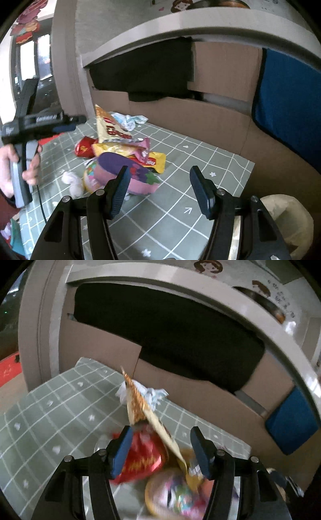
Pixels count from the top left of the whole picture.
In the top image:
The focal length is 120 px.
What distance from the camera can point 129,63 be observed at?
367 millimetres

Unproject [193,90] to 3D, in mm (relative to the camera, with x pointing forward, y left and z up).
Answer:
(290, -85, 115)

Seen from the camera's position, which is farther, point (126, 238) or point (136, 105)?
point (136, 105)

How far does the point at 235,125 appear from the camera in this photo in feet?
0.828

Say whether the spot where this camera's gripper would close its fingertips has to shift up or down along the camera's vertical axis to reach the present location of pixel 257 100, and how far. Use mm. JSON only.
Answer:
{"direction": "up", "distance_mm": 106}

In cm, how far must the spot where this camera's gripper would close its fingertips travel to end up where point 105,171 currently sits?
8.0

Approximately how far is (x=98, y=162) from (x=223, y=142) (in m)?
0.286

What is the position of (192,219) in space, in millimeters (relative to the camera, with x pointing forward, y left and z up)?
(157, -52, -133)

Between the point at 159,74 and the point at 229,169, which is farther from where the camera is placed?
the point at 159,74

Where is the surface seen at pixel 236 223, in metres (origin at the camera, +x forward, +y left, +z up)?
(0.118, -0.112, -0.127)

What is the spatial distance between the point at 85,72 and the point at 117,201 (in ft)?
2.994

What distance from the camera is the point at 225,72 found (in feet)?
0.697

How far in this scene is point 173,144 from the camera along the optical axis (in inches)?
12.98

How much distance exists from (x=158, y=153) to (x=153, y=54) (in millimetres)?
271

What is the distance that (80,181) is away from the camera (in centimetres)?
19.6

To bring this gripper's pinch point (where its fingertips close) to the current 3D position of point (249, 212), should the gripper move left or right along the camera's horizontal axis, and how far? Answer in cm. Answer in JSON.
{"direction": "right", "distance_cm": 5.8}

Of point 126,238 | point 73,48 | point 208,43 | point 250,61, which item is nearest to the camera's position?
point 126,238

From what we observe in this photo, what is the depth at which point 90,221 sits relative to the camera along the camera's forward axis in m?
0.046

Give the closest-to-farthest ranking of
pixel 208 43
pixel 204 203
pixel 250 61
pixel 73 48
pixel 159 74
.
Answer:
pixel 204 203 → pixel 250 61 → pixel 208 43 → pixel 159 74 → pixel 73 48

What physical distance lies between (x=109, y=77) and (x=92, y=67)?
0.680ft

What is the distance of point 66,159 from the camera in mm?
286

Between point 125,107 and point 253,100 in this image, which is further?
point 125,107

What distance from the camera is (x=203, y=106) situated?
29.0cm

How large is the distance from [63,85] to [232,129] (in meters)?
0.957

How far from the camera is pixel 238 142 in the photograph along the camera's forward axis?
0.856 ft

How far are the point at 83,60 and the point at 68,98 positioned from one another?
0.285 metres

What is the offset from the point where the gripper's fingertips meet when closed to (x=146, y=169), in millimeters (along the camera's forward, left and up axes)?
(87, 26, -25)
